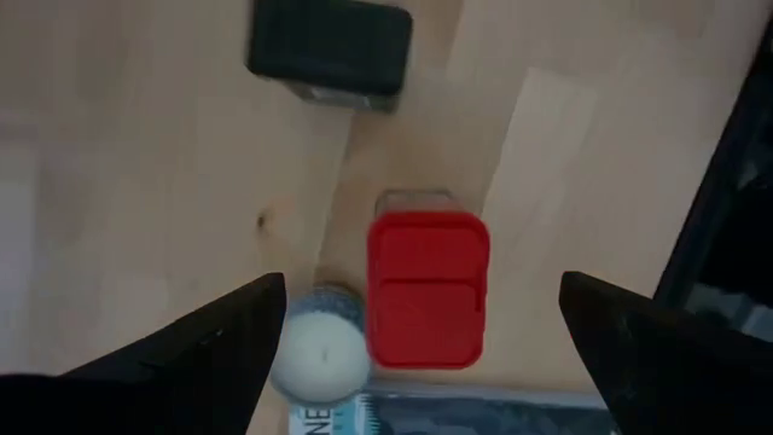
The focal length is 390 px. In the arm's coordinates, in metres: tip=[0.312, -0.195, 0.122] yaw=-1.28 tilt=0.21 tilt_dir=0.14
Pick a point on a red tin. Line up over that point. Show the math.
Red tin: pixel (428, 288)
Where the gripper would land: (413, 257)
Gap right in the image ≈ 0.006 m
Gap up in the image ≈ -0.012 m
Image right, in the arm's axes = (cos(yaw), sin(yaw)) = (cos(-1.28), sin(-1.28)) = (0.287, -0.958)
Image up, in the arm's axes = (-sin(yaw), cos(yaw)) = (0.958, 0.287)
Move = gap right × image right + gap up × image up = 0.006 × (0.287, -0.958) + (-0.012) × (0.958, 0.287) = (-0.010, -0.009) m
Goal = tip + move = (0.312, -0.195) + (-0.010, -0.009) = (0.302, -0.204) m
Distance to move = √((-0.010)² + (-0.009)²) = 0.013 m
Lined up already (within 0.02 m)? 0.013 < 0.02, so yes
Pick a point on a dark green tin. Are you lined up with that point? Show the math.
Dark green tin: pixel (331, 45)
Where the gripper would land: (413, 257)
Gap right in the image ≈ -0.030 m
Gap up in the image ≈ 0.076 m
Image right, in the arm's axes = (cos(yaw), sin(yaw)) = (cos(-1.28), sin(-1.28)) = (0.287, -0.958)
Image up, in the arm's axes = (-sin(yaw), cos(yaw)) = (0.958, 0.287)
Move = gap right × image right + gap up × image up = -0.030 × (0.287, -0.958) + 0.076 × (0.958, 0.287) = (0.064, 0.051) m
Goal = tip + move = (0.312, -0.195) + (0.064, 0.051) = (0.376, -0.144) m
Distance to move = √(0.064² + 0.051²) = 0.082 m
Lined up (within 0.02 m)? 0.082 ≥ 0.02, so no
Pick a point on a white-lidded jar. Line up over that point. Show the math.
White-lidded jar: pixel (321, 354)
Where the gripper would land: (413, 257)
Gap right in the image ≈ -0.044 m
Gap up in the image ≈ -0.065 m
Image right, in the arm's axes = (cos(yaw), sin(yaw)) = (cos(-1.28), sin(-1.28)) = (0.287, -0.958)
Image up, in the arm's axes = (-sin(yaw), cos(yaw)) = (0.958, 0.287)
Move = gap right × image right + gap up × image up = -0.044 × (0.287, -0.958) + (-0.065) × (0.958, 0.287) = (-0.075, 0.023) m
Goal = tip + move = (0.312, -0.195) + (-0.075, 0.023) = (0.237, -0.172) m
Distance to move = √((-0.075)² + 0.023²) = 0.078 m
Lined up already (within 0.02 m)? 0.078 ≥ 0.02, so no
